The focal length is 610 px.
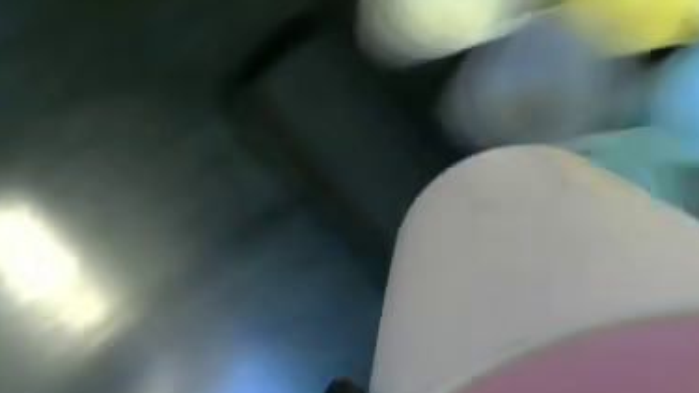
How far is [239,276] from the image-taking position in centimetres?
38.5

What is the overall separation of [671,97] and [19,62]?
0.376 meters

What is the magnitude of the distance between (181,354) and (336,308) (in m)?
0.104

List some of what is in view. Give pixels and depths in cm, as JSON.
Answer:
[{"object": "dark worktop", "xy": [38, 263], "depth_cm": 36.5}, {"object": "pink cup", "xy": [632, 347], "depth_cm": 12.4}]

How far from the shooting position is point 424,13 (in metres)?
0.322

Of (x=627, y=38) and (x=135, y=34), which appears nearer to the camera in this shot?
(x=627, y=38)

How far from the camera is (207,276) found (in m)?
0.382

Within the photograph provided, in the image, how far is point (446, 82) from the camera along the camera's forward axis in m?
0.399

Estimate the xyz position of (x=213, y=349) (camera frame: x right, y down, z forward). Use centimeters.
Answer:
(-8.8, 9.9, 38.3)

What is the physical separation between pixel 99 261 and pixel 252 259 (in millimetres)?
95

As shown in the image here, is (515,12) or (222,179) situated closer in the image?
(515,12)

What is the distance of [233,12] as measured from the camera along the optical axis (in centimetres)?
38.2

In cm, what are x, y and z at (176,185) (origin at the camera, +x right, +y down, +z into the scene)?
(-10.9, -0.7, 37.8)

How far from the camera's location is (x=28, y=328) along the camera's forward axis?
36.4cm

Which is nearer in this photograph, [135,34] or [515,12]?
[515,12]

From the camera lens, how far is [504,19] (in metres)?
0.321

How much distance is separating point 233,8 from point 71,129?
124 mm

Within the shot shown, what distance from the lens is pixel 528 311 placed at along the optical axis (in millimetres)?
79
